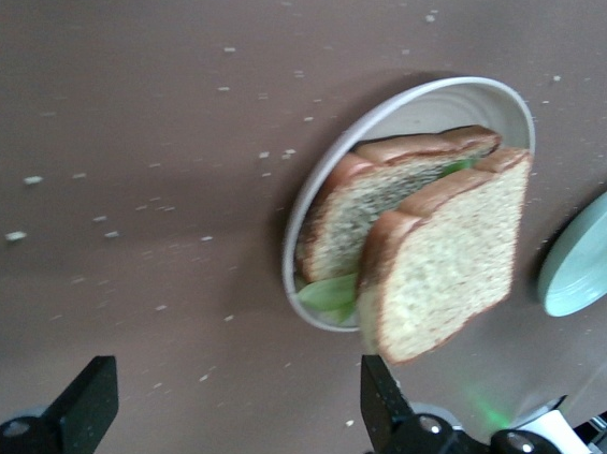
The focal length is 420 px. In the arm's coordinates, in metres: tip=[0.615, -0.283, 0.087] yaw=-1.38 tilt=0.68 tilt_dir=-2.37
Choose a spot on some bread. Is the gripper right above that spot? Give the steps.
Bread: pixel (438, 253)
Going straight down, the gripper lands at: (175, 224)
Offset right in the picture ≈ 0.147 m
Offset up in the picture ≈ -0.034 m
Picture right, in the arm's axes = (cos(yaw), sin(yaw)) = (cos(-1.38), sin(-1.38)) = (0.190, -0.982)
Picture up, in the arm's axes = (-sin(yaw), cos(yaw)) = (0.982, 0.190)
Move = offset right × picture right + offset up × picture up = 0.147 × (0.190, -0.982) + (-0.034) × (0.982, 0.190) = (-0.005, -0.151) m
Target = tip + move = (0.615, -0.283) + (-0.005, -0.151) = (0.610, -0.434) m
Distance to move = √((-0.005)² + (-0.151)²) = 0.151 m
Lined up (within 0.02 m)? 0.151 ≥ 0.02, so no
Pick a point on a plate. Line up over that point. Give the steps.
Plate: pixel (441, 105)
Going straight down, the gripper lands at: (175, 224)
Offset right in the picture ≈ 0.175 m
Offset up in the picture ≈ 0.041 m
Picture right, in the arm's axes = (cos(yaw), sin(yaw)) = (cos(-1.38), sin(-1.38)) = (0.190, -0.982)
Picture up, in the arm's axes = (-sin(yaw), cos(yaw)) = (0.982, 0.190)
Move = offset right × picture right + offset up × picture up = 0.175 × (0.190, -0.982) + 0.041 × (0.982, 0.190) = (0.074, -0.164) m
Target = tip + move = (0.615, -0.283) + (0.074, -0.164) = (0.689, -0.447) m
Distance to move = √(0.074² + (-0.164)²) = 0.180 m
Lined up before moving (within 0.02 m)? 0.180 ≥ 0.02, so no
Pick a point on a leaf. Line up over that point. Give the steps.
Leaf: pixel (326, 294)
Going straight down, the gripper lands at: (175, 224)
Offset right in the picture ≈ 0.085 m
Offset up in the picture ≈ -0.069 m
Picture right, in the arm's axes = (cos(yaw), sin(yaw)) = (cos(-1.38), sin(-1.38)) = (0.190, -0.982)
Picture up, in the arm's axes = (-sin(yaw), cos(yaw)) = (0.982, 0.190)
Move = offset right × picture right + offset up × picture up = 0.085 × (0.190, -0.982) + (-0.069) × (0.982, 0.190) = (-0.052, -0.097) m
Target = tip + move = (0.615, -0.283) + (-0.052, -0.097) = (0.563, -0.380) m
Distance to move = √((-0.052)² + (-0.097)²) = 0.110 m
Lined up before moving (within 0.02 m)? 0.110 ≥ 0.02, so no
